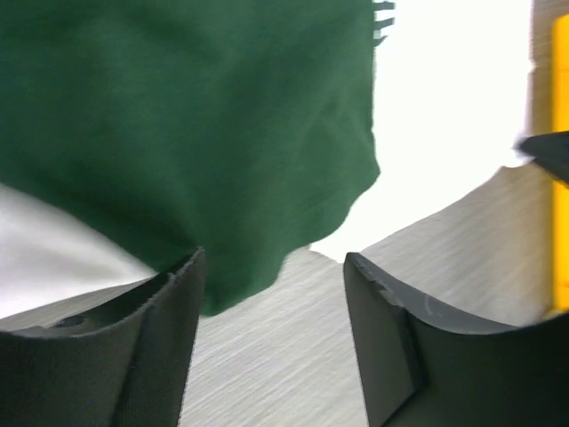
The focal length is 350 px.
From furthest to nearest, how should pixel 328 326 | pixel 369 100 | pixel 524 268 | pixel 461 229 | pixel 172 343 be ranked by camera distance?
pixel 524 268 → pixel 461 229 → pixel 328 326 → pixel 369 100 → pixel 172 343

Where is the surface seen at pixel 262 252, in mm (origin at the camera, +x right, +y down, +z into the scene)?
(-12, 19, 178)

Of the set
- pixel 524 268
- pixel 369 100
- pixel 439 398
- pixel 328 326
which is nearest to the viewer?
pixel 439 398

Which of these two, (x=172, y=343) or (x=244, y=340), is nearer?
(x=172, y=343)

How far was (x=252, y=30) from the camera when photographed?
0.516 ft

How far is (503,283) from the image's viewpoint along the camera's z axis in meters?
0.365

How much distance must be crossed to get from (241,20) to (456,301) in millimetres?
297

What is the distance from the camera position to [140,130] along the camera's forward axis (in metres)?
0.137

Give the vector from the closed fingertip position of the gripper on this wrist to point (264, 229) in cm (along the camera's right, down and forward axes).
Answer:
(-0.7, -1.2, 2.4)

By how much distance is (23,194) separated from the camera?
145 mm

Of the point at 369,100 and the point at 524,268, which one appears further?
the point at 524,268

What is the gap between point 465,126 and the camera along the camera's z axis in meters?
0.289

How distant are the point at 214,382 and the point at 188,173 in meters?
0.130

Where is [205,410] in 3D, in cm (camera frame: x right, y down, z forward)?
(-4.7, 11.5, 20.5)

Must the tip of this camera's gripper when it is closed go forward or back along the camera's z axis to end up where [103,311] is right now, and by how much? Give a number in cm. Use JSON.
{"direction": "back", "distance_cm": 6.7}

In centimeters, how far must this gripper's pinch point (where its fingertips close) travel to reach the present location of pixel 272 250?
3.7

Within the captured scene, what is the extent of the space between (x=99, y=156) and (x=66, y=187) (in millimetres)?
17

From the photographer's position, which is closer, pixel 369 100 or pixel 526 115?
pixel 369 100

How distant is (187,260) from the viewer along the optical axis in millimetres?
131

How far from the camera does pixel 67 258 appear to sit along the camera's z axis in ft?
0.516

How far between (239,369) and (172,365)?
0.401ft

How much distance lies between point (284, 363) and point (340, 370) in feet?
0.171

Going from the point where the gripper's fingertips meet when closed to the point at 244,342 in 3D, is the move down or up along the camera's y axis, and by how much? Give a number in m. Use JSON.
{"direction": "down", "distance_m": 0.059}

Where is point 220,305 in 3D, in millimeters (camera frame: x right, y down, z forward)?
(-33, 46, 179)

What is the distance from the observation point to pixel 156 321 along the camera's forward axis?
8.7 centimetres

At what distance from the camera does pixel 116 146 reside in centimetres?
13.4

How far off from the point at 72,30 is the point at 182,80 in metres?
0.041
